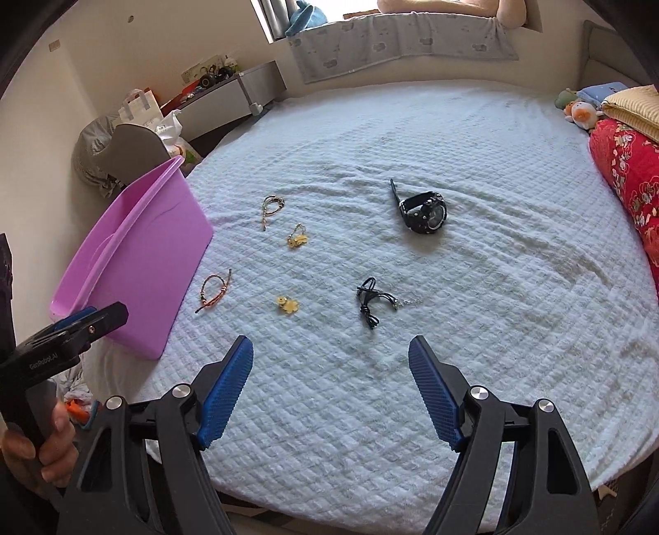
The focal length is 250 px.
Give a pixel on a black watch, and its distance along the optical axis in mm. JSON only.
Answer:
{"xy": [424, 210], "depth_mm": 325}

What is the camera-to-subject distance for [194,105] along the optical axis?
820mm

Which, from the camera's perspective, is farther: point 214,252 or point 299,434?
point 214,252

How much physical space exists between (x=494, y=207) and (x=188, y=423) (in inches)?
18.03

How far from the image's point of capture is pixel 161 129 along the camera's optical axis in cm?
72.0

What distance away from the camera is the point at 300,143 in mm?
657

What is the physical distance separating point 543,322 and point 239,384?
32.3 cm

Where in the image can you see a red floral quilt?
(630, 165)

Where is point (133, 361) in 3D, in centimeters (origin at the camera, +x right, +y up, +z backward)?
(-37.4, -15.2, -35.4)

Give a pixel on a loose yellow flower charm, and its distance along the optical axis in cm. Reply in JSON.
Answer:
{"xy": [287, 305], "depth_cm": 33.9}

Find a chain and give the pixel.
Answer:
[297,238]

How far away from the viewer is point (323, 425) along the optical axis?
237mm

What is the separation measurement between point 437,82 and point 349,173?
927 millimetres

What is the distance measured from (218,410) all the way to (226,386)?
0.012m

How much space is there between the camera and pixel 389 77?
3.096 ft

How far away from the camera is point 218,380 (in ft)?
0.269

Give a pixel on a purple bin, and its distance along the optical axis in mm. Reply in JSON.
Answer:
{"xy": [136, 264], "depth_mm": 295}

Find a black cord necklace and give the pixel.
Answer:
(371, 301)

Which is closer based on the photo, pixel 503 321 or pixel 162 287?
pixel 503 321

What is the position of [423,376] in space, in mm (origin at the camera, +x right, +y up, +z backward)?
(39, -40, -96)

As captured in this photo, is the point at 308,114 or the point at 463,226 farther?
the point at 308,114

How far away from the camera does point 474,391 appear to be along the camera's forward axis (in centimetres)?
7.1

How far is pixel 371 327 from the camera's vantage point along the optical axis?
28.6cm
